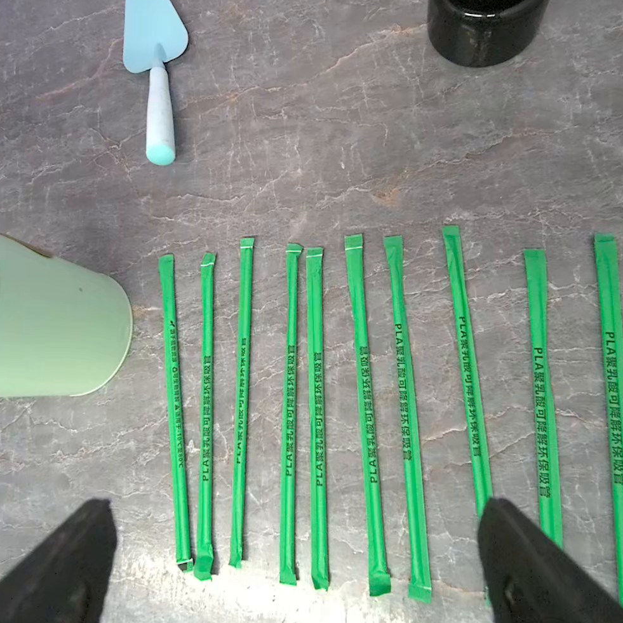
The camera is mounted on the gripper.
- left/right shift for the pale mint-green cup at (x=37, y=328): 17.7 centimetres to the left
- distance from camera to the pale mint-green cup: 29.4 centimetres
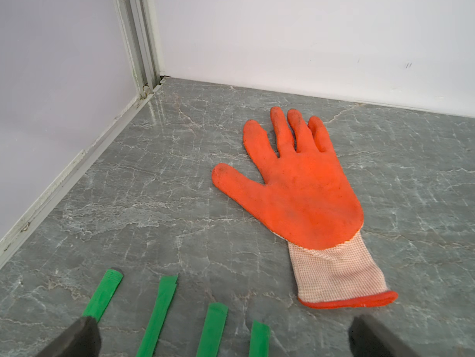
- left/right shift for the red glove: 8.1 centimetres to the right
- distance from camera to the red glove: 24.6 centimetres
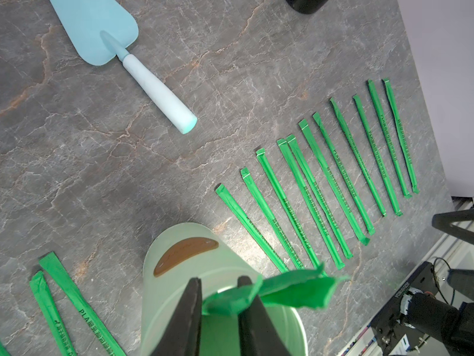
- left/right shift for the pale blue trowel: 12.8 centimetres to the left
- distance from camera to the pale blue trowel: 22.3 centimetres
